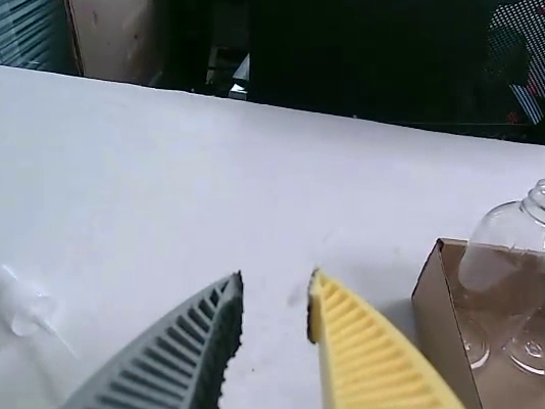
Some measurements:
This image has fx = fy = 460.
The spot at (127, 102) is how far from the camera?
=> 17.1 inches.
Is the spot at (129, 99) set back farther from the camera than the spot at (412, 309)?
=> Yep.
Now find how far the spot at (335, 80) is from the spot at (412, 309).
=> 15.6 inches.
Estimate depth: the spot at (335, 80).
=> 24.1 inches.
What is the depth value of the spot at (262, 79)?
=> 25.1 inches.
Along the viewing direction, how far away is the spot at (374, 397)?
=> 3.5 inches.
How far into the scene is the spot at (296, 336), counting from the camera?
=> 10.4 inches.
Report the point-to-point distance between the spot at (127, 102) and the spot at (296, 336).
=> 11.2 inches.
